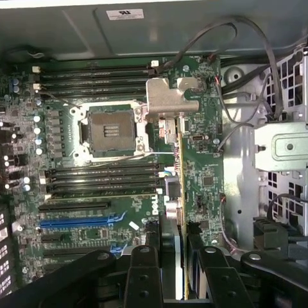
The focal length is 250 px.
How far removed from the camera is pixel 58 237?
13.10 inches

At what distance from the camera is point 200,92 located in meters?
0.323

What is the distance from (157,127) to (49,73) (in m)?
0.150

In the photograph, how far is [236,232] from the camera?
1.160 ft

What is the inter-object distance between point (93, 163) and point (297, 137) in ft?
0.776

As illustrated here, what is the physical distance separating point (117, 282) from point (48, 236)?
27.4 cm

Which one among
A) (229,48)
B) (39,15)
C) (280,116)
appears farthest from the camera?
(229,48)

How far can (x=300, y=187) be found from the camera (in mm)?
265

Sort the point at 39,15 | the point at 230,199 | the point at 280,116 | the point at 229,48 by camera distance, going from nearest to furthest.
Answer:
the point at 39,15 → the point at 280,116 → the point at 229,48 → the point at 230,199

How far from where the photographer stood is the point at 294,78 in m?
0.267

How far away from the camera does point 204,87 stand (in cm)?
32.0

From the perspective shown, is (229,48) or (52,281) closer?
(52,281)

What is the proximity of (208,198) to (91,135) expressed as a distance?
17.3 centimetres

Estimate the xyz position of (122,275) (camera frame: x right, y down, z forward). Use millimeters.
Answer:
(-12, 48, 99)

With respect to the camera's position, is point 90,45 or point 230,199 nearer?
point 90,45

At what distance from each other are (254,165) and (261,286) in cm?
17.4

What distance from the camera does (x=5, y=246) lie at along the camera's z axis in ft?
1.050

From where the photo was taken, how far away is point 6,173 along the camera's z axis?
32.2cm

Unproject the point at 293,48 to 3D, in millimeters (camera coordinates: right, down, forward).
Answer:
(175, -132, 312)

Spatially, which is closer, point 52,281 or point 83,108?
point 52,281

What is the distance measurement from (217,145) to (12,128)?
26.4 cm

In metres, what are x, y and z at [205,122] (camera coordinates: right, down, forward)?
(0.067, -0.041, 0.326)

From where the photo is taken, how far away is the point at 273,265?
95 millimetres
